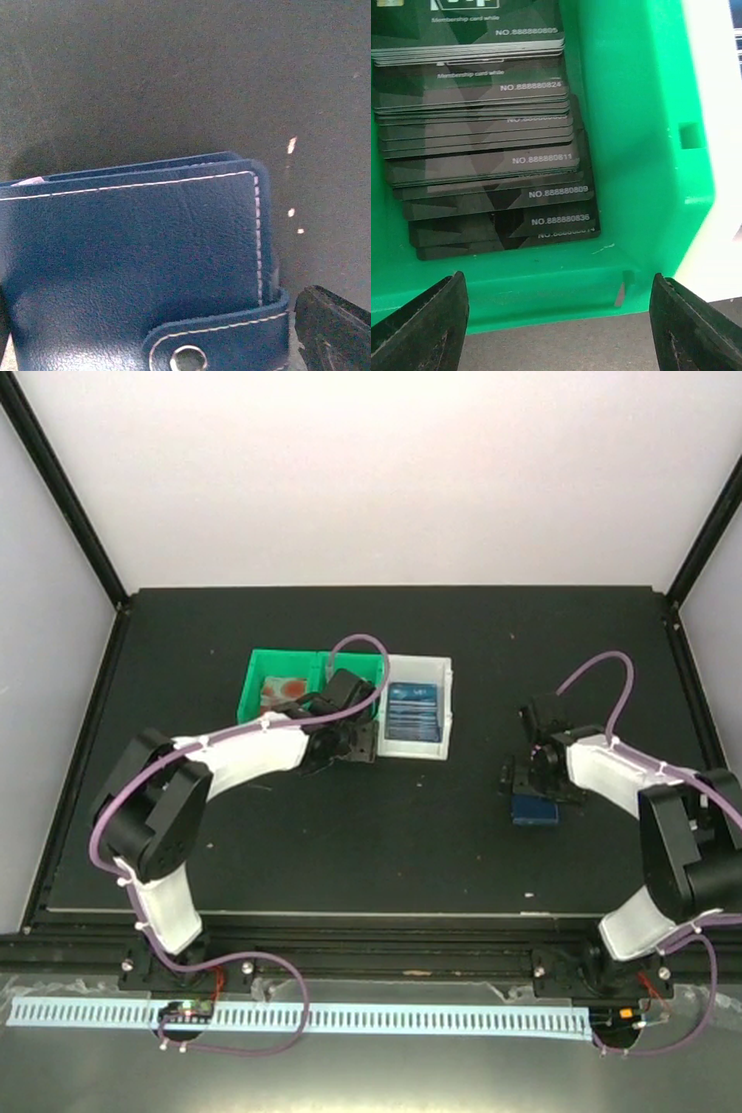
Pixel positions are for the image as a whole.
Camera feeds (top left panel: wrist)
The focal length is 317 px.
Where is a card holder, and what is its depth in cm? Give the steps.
Position in the image: (131, 267)
Endpoints: (5, 300), (276, 263)
Size in the image = sqrt((276 - 5)^2 + (300 - 263)^2) = 274 px
Physical size: about 7.2 cm
Distance = focal length * physical size / size in the image = 317 * 7.2 / 274 = 8.3 cm
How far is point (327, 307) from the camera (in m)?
0.074
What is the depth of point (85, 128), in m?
0.096
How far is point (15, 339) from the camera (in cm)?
8.6
